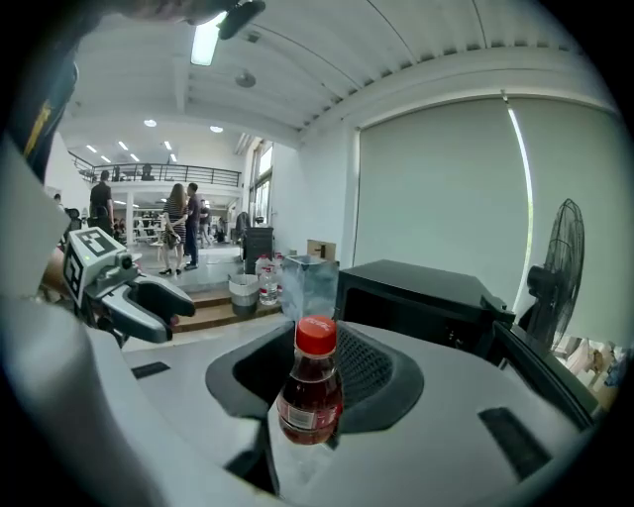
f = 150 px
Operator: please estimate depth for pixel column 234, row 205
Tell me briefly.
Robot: Estimated at 6.27 metres.
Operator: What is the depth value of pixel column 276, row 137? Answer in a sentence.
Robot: The camera is 2.03 metres from pixel column 276, row 137.
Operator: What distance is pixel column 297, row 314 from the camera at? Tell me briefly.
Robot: Roughly 1.64 metres.
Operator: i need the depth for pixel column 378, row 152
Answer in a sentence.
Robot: Pixel column 378, row 152 sits about 1.52 metres away.
